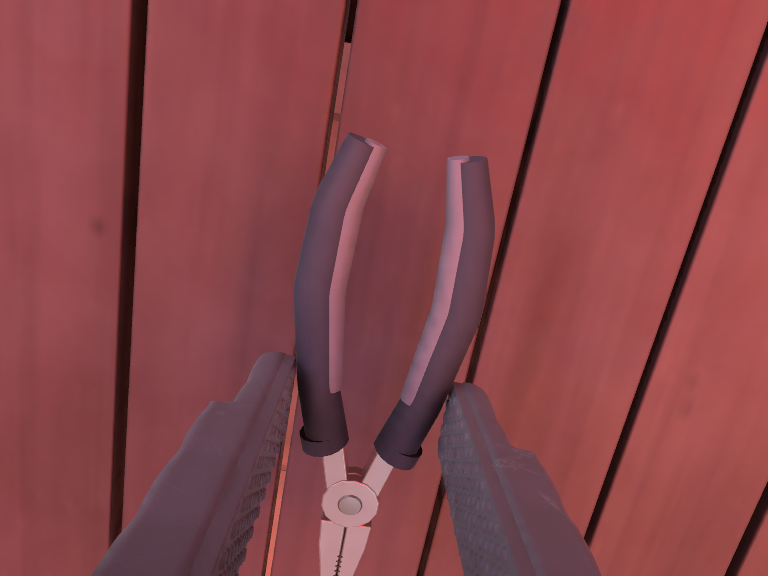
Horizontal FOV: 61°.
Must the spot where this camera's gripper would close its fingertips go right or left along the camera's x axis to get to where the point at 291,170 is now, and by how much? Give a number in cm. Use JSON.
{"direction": "left", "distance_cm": 2.7}

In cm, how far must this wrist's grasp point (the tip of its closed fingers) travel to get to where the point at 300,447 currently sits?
7.6

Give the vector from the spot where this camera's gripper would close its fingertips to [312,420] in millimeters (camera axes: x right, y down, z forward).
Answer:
(-17, 4, -7)

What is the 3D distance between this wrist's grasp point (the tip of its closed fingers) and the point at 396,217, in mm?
69

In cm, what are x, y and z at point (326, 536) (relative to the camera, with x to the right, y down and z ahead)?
(-1.9, 8.2, 21.6)

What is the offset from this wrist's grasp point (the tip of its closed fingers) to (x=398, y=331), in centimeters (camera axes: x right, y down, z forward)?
(1.1, -2.0, 4.5)

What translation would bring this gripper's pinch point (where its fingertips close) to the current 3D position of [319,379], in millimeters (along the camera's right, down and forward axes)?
(-14, -9, -13)

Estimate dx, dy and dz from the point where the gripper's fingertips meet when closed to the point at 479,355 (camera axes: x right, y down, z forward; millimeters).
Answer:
(42, -10, 49)

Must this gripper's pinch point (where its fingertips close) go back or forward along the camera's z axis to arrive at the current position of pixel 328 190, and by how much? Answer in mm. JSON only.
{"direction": "back", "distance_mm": 31}

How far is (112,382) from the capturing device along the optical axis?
0.259m

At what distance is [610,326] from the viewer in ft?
0.813

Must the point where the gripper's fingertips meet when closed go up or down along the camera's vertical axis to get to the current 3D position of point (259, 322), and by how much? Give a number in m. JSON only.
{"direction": "up", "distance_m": 0.023}

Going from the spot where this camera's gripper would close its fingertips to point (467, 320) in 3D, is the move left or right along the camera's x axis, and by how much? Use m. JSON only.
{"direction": "right", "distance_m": 0.029}

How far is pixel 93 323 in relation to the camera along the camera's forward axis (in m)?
0.250

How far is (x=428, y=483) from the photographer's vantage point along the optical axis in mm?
274

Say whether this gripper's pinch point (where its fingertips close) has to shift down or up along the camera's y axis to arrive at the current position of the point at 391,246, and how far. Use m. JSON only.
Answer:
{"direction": "up", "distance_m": 0.052}

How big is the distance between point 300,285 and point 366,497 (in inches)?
2.97

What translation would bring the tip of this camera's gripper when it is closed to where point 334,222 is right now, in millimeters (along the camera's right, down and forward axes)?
(-8, -54, -30)

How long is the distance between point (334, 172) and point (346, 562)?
0.132m
